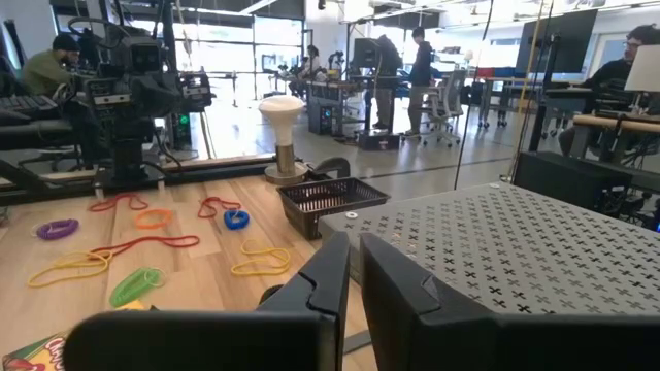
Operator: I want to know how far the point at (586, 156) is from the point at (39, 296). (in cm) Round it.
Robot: approx 295 cm
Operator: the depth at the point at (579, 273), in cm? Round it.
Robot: About 20 cm from the camera.
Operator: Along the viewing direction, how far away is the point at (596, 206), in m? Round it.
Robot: Roughly 1.94 m.
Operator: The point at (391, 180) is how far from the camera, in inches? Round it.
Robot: I'd estimate 133 in.
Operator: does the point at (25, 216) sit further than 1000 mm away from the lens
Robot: no
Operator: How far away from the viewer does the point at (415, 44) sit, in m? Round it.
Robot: 4.33 m, roughly.
